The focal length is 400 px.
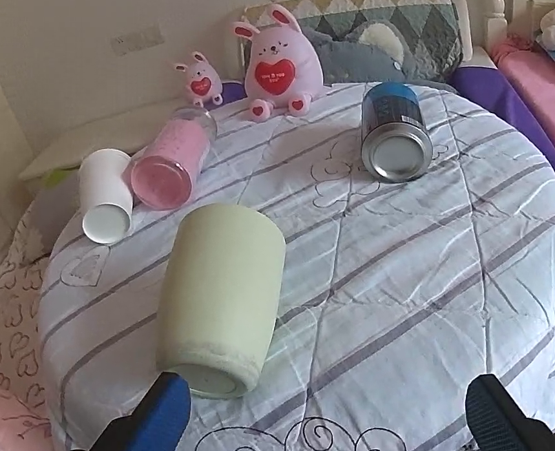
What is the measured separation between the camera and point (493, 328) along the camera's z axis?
0.703 feet

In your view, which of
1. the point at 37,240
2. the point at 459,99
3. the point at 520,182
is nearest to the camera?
the point at 520,182

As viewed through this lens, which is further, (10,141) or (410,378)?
(10,141)

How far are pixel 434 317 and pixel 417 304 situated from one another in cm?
1.6

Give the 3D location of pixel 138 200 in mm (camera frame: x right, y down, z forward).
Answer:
(-161, -31, 442)

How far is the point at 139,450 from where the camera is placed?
80 mm

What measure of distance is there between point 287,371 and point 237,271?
0.222 ft

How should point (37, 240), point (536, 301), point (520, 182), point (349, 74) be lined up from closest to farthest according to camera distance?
point (536, 301) → point (520, 182) → point (349, 74) → point (37, 240)

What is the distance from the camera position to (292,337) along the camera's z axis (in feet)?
0.816

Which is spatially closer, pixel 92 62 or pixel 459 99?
pixel 459 99

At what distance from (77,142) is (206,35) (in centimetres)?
72.4

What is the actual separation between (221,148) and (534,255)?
0.379 m

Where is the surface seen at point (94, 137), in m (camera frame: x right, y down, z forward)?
(-0.790, -0.392, 1.559)

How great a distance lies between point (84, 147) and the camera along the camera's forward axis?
58.71 inches

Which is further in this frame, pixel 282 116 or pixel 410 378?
pixel 282 116

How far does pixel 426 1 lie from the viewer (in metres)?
1.001

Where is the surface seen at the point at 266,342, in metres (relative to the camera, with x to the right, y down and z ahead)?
(-0.007, 0.067, 0.223)

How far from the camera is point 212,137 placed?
480mm

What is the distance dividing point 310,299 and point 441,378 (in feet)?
0.347

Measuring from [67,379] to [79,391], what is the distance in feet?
0.073

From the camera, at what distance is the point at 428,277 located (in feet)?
0.842

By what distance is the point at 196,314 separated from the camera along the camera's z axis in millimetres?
209

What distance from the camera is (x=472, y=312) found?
0.745 ft
